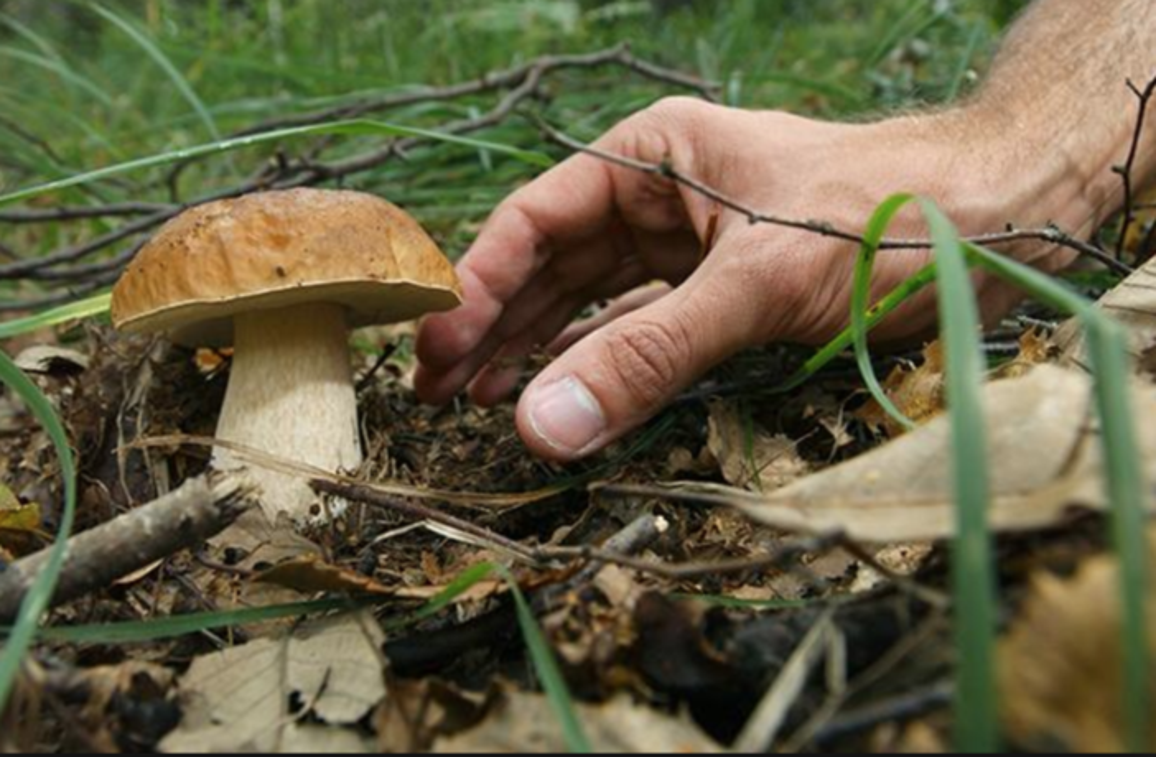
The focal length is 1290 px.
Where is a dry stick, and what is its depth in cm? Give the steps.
Pixel: (822, 227)
Opposite edges: (545, 134), (1128, 272)
Size in the image = √((1128 - 545)² + (272 - 134)²) = 599 px
Physical size ≈ 16.6 cm
Distance from the camera = focal length × physical size / size in the image = 1290 × 16.6 / 599 = 35.7 cm
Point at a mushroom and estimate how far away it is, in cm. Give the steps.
Pixel: (284, 315)
Opposite edges: (267, 512), (316, 190)
Size in the image = √((316 - 267)² + (512 - 190)²) = 326 px
Physical size ≈ 10.0 cm
Distance from the camera = focal length × physical size / size in the image = 1290 × 10.0 / 326 = 39.6 cm
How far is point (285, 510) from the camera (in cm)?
40.0
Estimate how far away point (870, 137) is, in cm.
43.6
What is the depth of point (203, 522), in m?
0.29
